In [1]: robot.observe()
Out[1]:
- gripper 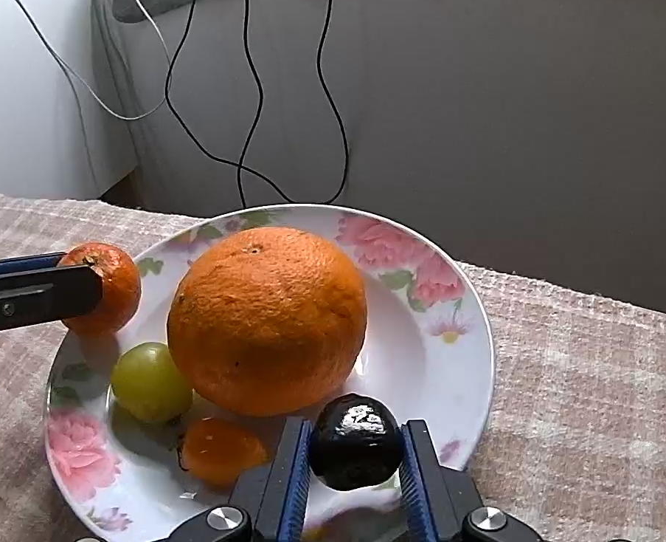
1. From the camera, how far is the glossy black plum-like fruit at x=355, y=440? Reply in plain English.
It's 10.5 centimeters away.
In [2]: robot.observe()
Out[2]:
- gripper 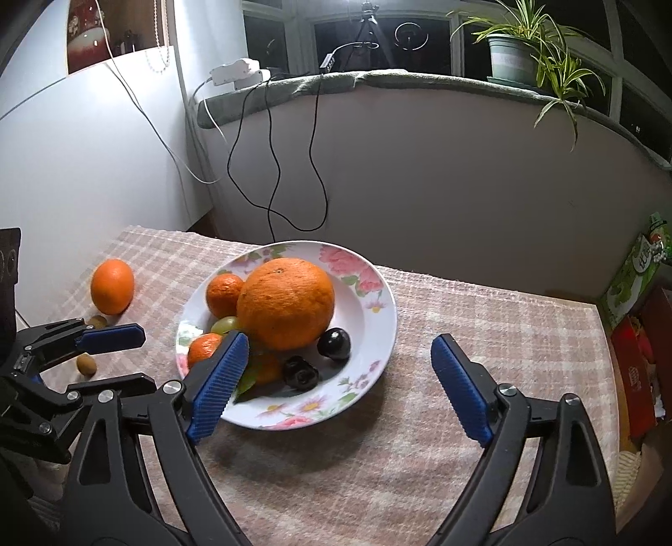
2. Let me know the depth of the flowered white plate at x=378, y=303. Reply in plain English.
19.7 centimeters.
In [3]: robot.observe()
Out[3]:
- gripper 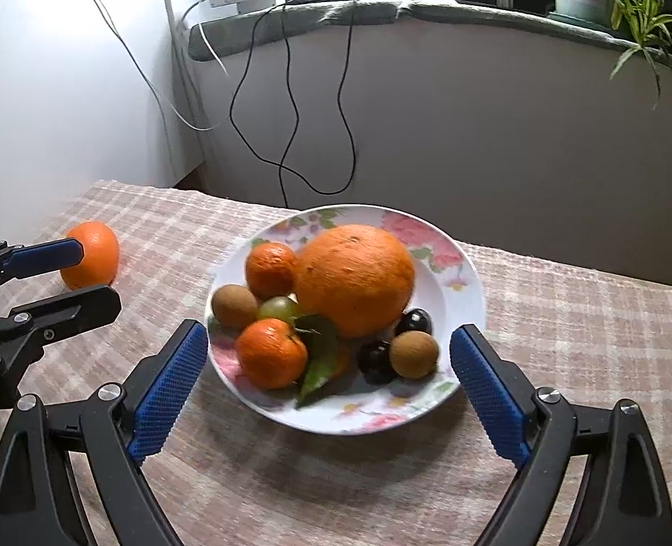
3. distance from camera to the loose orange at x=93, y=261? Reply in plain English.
The camera is 23.7 centimeters from the loose orange at x=93, y=261.
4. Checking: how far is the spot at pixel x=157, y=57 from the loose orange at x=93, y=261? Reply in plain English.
Approximately 49.3 centimeters.
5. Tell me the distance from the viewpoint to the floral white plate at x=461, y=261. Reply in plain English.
About 21.2 centimeters.
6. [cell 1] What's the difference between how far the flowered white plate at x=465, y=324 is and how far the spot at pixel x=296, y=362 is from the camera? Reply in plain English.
2.8 centimeters behind.
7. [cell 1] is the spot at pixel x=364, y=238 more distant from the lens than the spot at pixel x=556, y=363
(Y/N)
Y.
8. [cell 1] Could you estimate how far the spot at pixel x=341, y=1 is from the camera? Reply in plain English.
I'd estimate 42.3 centimeters.
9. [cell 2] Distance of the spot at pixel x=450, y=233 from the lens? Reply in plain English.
51.9 centimeters or so.
